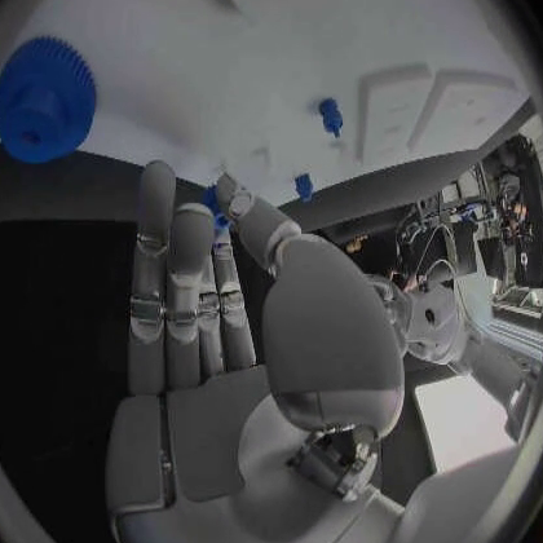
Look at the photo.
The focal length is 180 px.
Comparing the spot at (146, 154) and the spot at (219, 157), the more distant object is the spot at (219, 157).
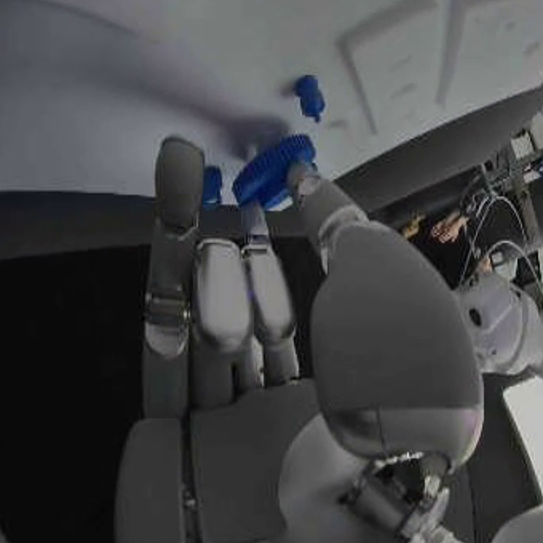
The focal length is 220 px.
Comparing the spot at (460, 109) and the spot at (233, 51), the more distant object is the spot at (460, 109).
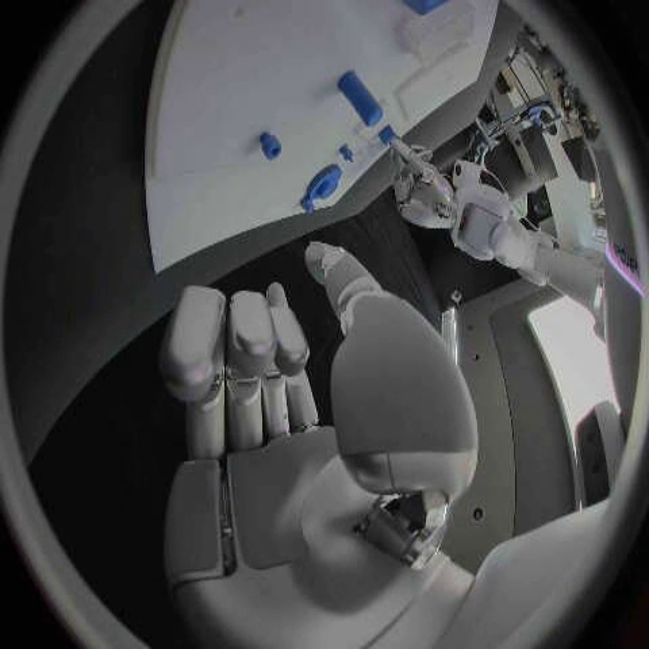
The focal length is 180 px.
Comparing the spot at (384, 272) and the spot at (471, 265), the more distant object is the spot at (471, 265).
